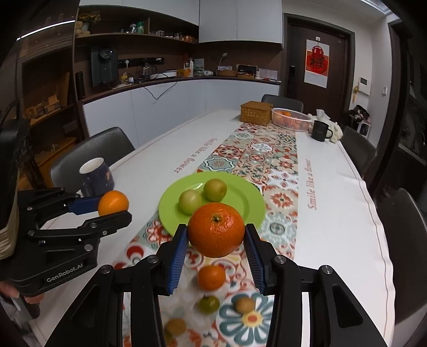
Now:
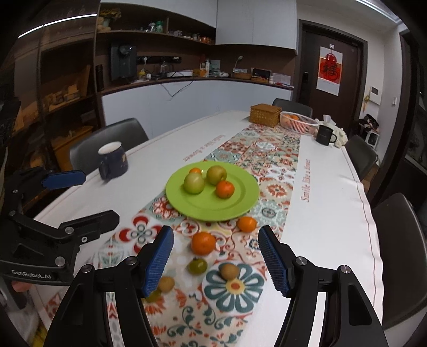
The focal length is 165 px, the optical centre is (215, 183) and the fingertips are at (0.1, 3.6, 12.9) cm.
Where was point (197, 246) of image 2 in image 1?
[206, 282]
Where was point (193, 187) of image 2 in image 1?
[190, 208]
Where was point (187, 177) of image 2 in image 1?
[182, 196]
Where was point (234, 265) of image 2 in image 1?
[249, 296]
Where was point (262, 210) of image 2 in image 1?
[270, 226]
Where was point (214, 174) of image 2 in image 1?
[213, 189]
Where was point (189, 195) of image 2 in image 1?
[186, 216]
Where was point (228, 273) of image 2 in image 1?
[243, 306]
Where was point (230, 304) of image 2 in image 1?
[249, 337]
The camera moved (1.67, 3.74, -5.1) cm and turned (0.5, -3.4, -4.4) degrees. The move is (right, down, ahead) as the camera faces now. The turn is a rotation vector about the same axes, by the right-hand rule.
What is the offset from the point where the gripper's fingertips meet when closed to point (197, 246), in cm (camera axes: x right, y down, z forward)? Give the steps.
Match in image 1: (206, 282)
Lens distortion: too large to triangulate
Depth ~ 24.6 cm
Right of the camera ~ -2.9 cm
Down from the camera ~ 9.8 cm
From the fingertips = (right, down, depth) - fingertips = (-2.9, 9.8, 24.6) - (0.1, 3.6, 12.9) = (-3.0, 6.2, 11.7) cm
If I closed now, would that point be between the fingertips? no
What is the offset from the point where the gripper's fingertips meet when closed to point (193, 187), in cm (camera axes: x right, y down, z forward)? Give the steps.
Match in image 1: (190, 208)
Lens distortion: small
With the camera's turn undone = (190, 208) rotated by (-0.5, 3.4, 4.4) degrees = (198, 208)
Parallax in y = 208 - 187 = 21 px
Pixels from centre = 208 - 183 = 25 px
Depth = (focal length * move down - pixels from centre * move ahead) / parallax = (165 * 3.74 - 25 * (-5.1)) / 21 = (617.1 - (-127.5)) / 21 = 744.6 / 21 = 35.5 cm
Right of the camera ~ -4.9 cm
Down from the camera ~ 0.8 cm
From the fingertips = (right, down, depth) - fingertips = (-4.9, 0.8, 35.5) - (0.1, 3.6, 12.9) = (-5.0, -2.8, 22.6) cm
If I closed now, would that point be between the fingertips? no
